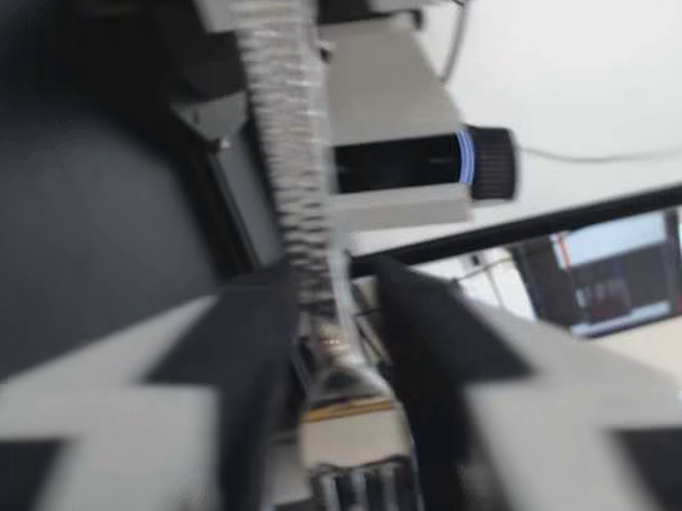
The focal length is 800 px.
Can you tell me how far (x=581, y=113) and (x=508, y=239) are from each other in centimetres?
16.3

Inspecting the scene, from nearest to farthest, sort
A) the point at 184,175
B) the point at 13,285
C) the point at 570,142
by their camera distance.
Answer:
the point at 13,285 < the point at 184,175 < the point at 570,142

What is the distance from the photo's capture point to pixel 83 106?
0.512 metres

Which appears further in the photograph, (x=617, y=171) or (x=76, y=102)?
(x=617, y=171)

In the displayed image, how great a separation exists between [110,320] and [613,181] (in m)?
0.639

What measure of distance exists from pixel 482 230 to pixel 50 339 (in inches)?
23.73

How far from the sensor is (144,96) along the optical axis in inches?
22.99

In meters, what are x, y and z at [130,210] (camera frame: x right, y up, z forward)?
(-0.141, 0.030, 0.538)

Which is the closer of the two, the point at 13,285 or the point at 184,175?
the point at 13,285

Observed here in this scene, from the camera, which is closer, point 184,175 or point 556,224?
point 184,175

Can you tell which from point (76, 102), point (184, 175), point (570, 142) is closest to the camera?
point (76, 102)

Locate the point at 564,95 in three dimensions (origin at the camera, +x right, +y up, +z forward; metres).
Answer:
(0.240, 0.173, 0.855)

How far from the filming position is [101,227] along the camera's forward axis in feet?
1.641

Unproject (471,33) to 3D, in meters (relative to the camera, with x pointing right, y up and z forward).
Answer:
(0.133, 0.227, 0.814)

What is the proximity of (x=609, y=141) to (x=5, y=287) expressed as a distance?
27.12 inches

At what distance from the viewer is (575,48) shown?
82.7 centimetres

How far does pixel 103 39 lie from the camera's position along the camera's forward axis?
1.816 ft

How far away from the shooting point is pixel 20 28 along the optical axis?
466mm

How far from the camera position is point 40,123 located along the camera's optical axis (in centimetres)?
46.4

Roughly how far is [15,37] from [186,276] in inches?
8.18

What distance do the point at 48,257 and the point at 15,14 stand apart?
145 millimetres

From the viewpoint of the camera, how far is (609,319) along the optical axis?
102.95 inches

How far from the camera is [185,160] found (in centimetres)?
63.6
